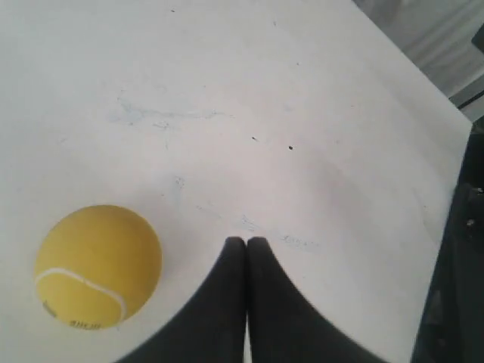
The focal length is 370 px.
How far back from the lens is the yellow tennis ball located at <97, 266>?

15.7 cm.

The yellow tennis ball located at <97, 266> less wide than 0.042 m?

No.

